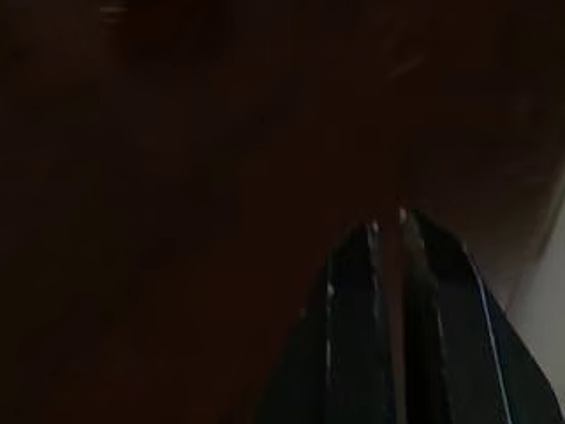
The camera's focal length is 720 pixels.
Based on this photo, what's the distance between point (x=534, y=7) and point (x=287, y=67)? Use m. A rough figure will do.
About 0.13 m.
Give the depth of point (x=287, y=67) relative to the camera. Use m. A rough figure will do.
Point (x=287, y=67) sits about 0.31 m away.
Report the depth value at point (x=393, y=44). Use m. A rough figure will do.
That's 0.32 m.
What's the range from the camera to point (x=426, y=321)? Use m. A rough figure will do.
Point (x=426, y=321) sits about 0.08 m away.
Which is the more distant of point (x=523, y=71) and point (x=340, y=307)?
Point (x=523, y=71) is farther.
